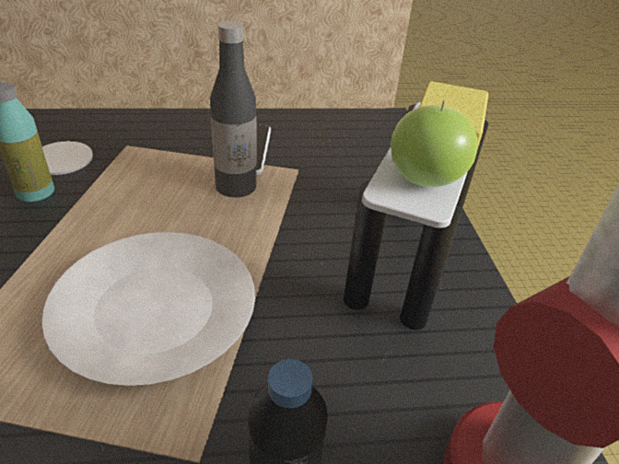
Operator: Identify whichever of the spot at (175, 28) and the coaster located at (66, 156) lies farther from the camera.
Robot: spot at (175, 28)
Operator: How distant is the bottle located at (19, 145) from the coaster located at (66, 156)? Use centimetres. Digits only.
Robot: 13.6
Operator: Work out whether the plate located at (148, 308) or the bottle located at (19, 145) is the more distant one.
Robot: bottle
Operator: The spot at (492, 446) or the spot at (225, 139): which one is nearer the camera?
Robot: spot at (492, 446)
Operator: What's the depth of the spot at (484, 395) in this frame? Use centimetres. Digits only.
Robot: 51.4
